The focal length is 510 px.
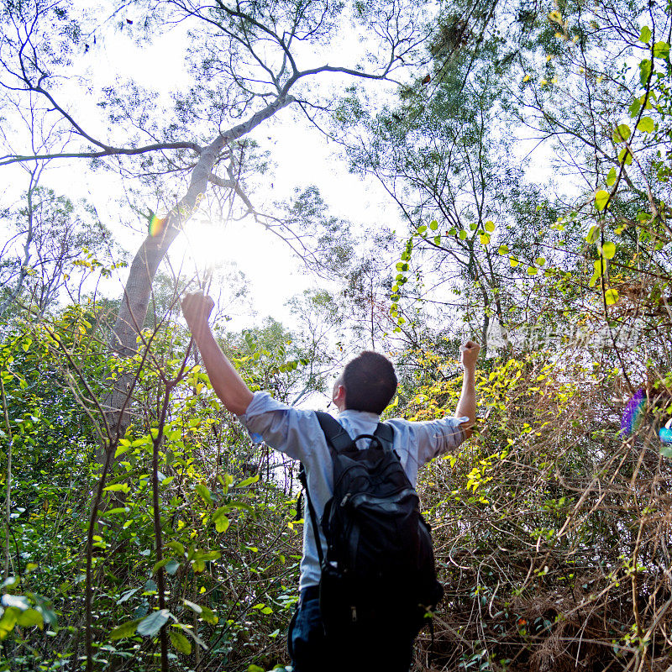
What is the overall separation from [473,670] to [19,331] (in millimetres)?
4796

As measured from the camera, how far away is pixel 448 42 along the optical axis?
5.21 metres

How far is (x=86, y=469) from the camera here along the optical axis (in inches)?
156

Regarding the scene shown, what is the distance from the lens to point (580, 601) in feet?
8.18

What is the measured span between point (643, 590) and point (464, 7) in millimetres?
5549

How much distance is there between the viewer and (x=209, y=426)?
3277mm

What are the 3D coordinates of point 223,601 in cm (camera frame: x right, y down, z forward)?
(-63, 150, 287)

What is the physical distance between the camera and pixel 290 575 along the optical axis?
9.59 feet

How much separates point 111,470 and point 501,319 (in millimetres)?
3245

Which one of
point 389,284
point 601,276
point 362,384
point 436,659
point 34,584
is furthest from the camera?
point 389,284

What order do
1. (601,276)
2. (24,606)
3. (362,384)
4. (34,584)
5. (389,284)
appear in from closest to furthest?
(24,606) < (601,276) < (362,384) < (34,584) < (389,284)

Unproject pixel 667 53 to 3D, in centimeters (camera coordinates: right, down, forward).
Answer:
(107, -91, 164)

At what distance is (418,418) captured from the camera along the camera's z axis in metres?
3.84

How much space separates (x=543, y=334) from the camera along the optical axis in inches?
143

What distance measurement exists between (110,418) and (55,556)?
2.60 metres

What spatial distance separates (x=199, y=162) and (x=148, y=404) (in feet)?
23.8

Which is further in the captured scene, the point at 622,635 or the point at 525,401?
the point at 525,401

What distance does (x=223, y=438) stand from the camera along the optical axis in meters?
3.33

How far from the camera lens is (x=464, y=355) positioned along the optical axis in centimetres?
225

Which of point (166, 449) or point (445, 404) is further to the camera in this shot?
point (445, 404)

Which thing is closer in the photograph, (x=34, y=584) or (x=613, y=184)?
(x=613, y=184)

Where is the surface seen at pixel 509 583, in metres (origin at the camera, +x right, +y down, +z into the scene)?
(1.12, 1.59, 3.27)

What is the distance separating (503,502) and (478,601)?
1.99ft
